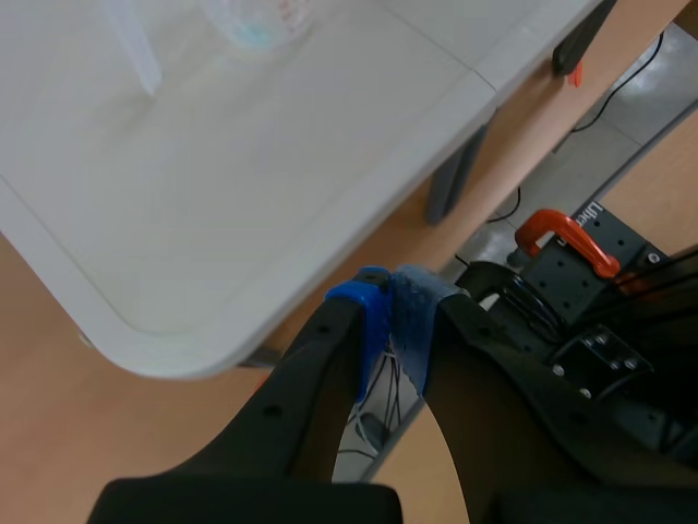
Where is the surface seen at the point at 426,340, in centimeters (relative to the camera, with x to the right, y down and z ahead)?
(1.9, 1.7, 10.8)

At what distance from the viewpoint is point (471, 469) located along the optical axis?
0.09 meters

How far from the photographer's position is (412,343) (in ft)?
0.38

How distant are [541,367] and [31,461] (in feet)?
1.77

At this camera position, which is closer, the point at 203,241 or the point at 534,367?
the point at 534,367

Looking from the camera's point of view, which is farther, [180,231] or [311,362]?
[180,231]

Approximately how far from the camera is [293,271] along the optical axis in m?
0.24

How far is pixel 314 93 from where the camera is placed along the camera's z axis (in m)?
0.27

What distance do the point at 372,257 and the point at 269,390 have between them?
0.40 metres

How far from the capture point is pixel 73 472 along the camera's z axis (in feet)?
1.41

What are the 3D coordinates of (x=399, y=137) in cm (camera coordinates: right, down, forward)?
(2.9, -8.0, 25.7)

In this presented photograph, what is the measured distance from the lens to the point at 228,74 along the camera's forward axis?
0.906 feet

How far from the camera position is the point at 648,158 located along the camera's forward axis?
0.47 meters

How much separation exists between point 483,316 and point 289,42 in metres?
0.25

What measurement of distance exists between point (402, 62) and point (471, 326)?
0.748ft

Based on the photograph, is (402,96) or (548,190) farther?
(548,190)

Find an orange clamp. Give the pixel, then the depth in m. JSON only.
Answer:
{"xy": [567, 234], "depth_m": 0.434}

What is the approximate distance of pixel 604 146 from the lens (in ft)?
4.18
